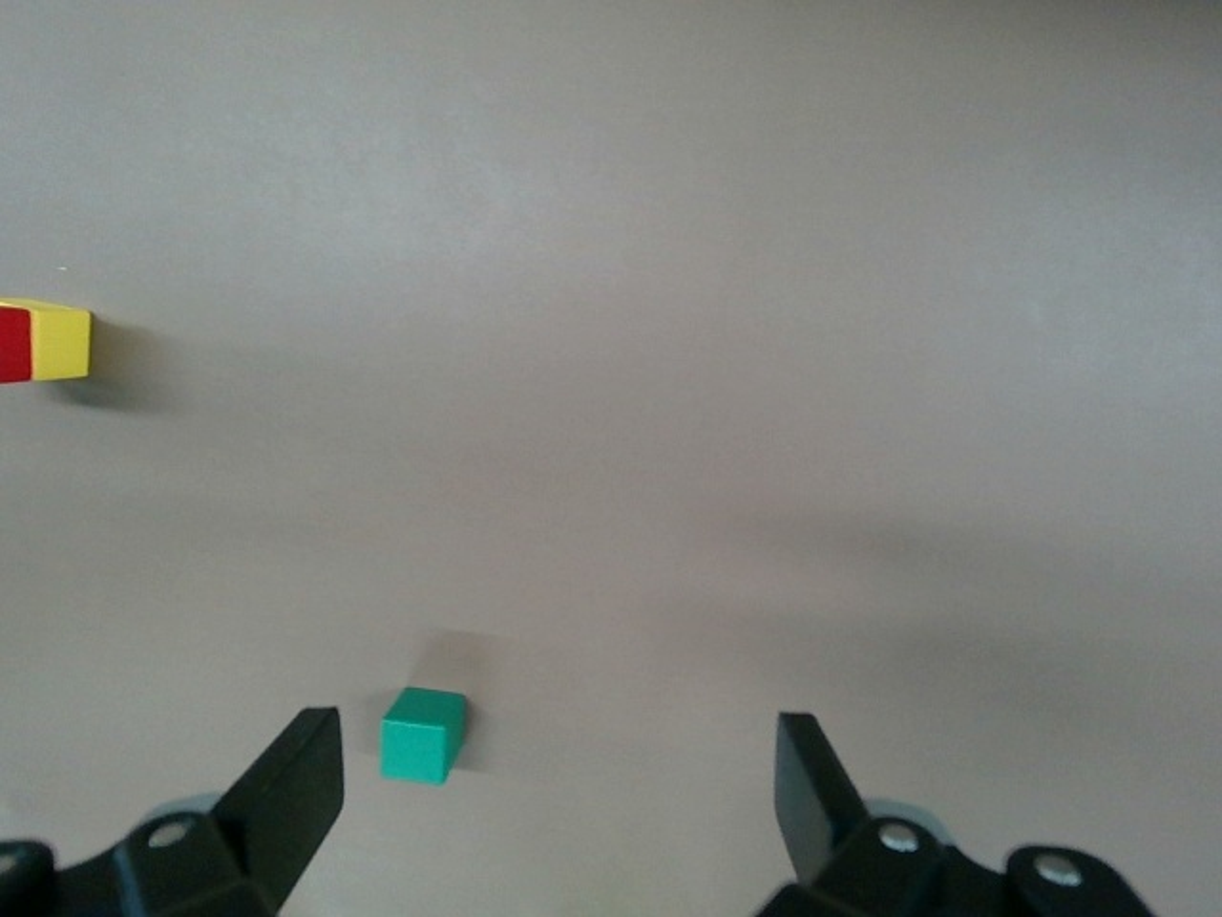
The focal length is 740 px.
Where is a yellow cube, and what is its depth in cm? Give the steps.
Position in the image: (62, 342)
Endpoints: (45, 302), (45, 379)
Apparent size = 379 − 302 = 77 px
True size ≈ 5.4 cm
Distance = focal length × true size ÷ apparent size = 740 × 5.4 ÷ 77 = 51.9 cm
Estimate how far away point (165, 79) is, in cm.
50.9
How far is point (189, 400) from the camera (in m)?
0.55
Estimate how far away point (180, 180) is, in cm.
52.2
